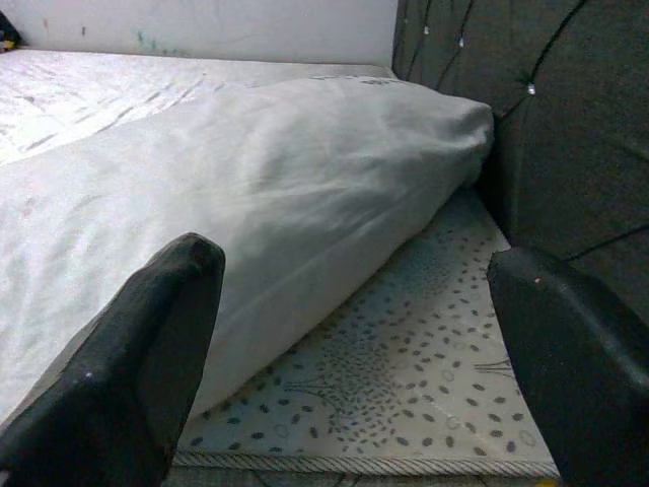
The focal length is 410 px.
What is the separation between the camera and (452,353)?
0.355 metres

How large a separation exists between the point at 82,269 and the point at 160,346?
196mm

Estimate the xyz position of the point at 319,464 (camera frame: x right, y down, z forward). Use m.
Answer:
(-0.003, 0.148, 0.272)

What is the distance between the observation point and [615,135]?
1.090 ft

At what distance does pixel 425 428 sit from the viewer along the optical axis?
298 mm

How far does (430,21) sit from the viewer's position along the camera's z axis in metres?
0.886

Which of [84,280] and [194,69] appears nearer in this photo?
[84,280]

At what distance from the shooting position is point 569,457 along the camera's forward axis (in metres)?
0.072

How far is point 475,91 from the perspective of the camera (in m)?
0.626

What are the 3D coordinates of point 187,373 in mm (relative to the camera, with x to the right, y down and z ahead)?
(-27, 26, 80)

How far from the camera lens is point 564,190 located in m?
0.396

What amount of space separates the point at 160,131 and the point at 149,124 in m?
0.028

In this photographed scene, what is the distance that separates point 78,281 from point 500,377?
313 mm

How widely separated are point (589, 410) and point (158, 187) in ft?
0.866

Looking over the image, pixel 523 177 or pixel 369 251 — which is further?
pixel 523 177

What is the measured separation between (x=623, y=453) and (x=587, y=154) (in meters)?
0.373

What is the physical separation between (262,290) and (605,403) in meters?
0.205

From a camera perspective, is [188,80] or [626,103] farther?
[188,80]

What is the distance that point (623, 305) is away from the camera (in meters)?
0.070

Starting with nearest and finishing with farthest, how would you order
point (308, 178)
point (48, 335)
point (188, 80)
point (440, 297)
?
point (48, 335) → point (308, 178) → point (440, 297) → point (188, 80)

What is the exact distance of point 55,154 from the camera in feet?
1.099

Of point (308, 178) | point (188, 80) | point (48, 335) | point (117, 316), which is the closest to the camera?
point (117, 316)

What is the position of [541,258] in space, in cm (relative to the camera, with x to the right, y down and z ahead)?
(4.5, 0.4, 8.6)
